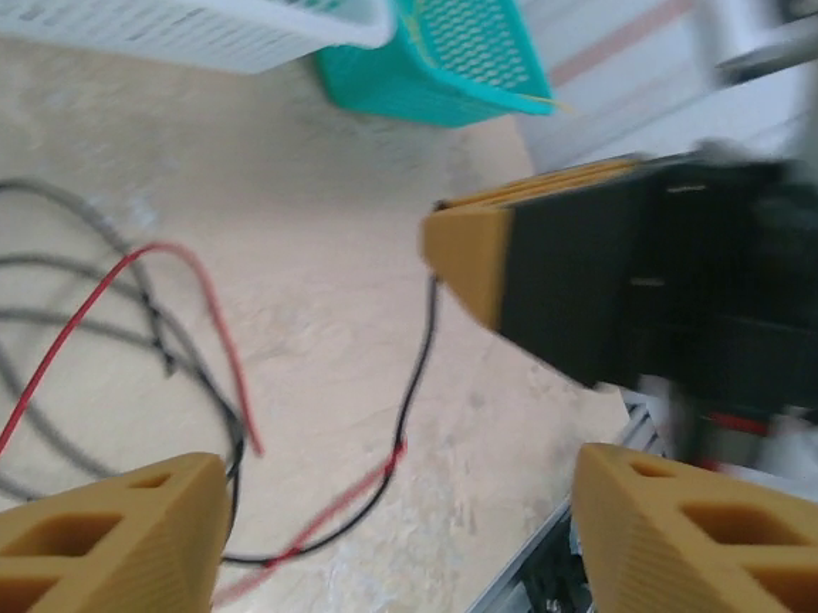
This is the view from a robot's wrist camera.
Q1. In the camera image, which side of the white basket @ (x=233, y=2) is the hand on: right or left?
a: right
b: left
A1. a

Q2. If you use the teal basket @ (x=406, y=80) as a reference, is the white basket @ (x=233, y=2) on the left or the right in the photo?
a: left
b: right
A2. a

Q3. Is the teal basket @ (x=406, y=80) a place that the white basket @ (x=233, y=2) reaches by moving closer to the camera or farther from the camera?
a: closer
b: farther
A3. b

